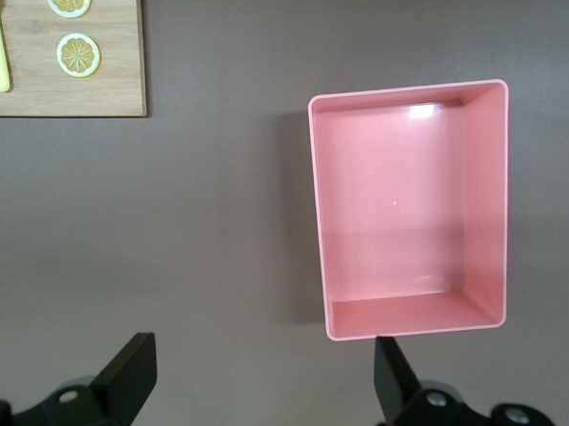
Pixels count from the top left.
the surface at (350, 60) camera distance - 52.7 cm
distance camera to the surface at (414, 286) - 58.8 cm
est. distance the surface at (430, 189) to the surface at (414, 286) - 15.5 cm
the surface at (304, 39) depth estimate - 52.4 cm
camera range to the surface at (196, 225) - 58.1 cm
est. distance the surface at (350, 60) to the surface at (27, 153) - 50.2 cm
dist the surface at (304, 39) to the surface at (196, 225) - 31.8 cm
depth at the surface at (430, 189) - 55.9 cm
